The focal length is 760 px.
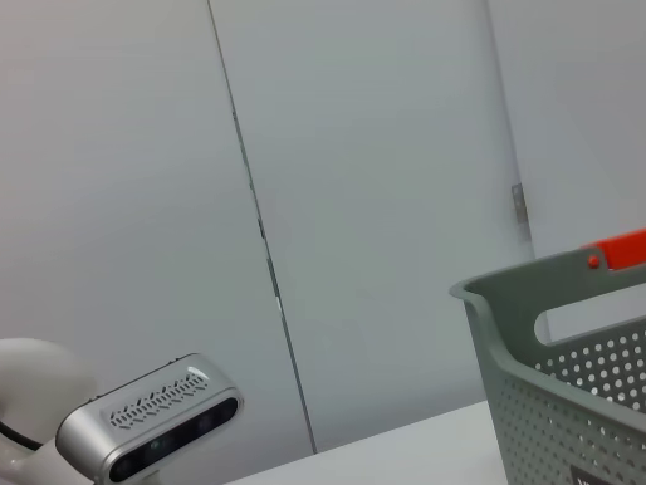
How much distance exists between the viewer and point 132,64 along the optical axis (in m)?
0.825

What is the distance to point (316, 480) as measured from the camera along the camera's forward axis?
74.2 cm

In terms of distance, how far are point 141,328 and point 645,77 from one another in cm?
56.9

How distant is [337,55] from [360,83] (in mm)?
39

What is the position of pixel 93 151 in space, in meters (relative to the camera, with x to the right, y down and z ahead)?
(-0.248, -0.098, 0.829)

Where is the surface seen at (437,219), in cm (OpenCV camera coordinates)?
(13.3, -2.7, 88.1)

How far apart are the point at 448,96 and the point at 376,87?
8.2 centimetres

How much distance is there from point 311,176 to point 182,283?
0.188 m

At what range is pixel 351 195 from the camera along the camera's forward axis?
86.7 cm

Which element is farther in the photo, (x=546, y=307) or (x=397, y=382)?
(x=397, y=382)

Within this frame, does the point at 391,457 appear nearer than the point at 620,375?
No

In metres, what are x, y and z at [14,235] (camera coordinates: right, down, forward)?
(-0.333, -0.007, 0.828)

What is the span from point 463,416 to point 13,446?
1.575 ft

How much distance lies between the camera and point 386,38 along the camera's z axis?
85.4 cm

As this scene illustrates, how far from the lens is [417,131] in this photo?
86.8cm

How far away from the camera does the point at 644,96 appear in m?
0.672

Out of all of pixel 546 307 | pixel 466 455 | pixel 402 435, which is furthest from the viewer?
pixel 402 435

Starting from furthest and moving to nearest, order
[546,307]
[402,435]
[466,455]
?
[402,435] → [466,455] → [546,307]

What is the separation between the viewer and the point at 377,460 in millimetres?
754

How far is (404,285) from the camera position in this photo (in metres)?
0.885

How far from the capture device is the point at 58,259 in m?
0.836

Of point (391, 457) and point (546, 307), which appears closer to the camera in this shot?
point (546, 307)

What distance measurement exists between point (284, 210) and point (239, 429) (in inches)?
10.21
